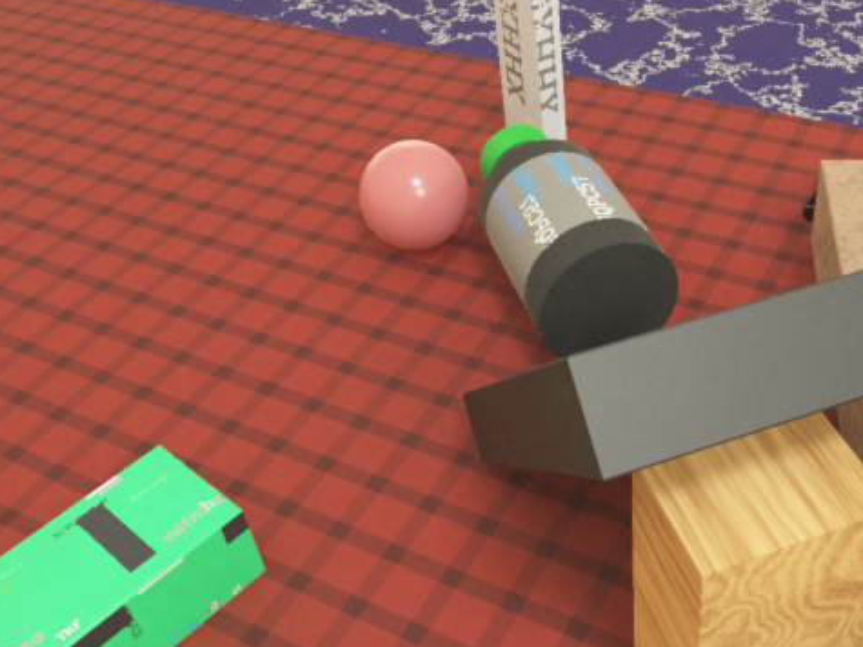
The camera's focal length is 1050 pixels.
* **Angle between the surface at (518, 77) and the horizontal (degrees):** 90
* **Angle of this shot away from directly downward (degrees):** 50
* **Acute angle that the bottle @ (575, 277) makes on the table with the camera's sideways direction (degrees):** 75
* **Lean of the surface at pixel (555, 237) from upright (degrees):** 60
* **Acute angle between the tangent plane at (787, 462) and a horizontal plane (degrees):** 0
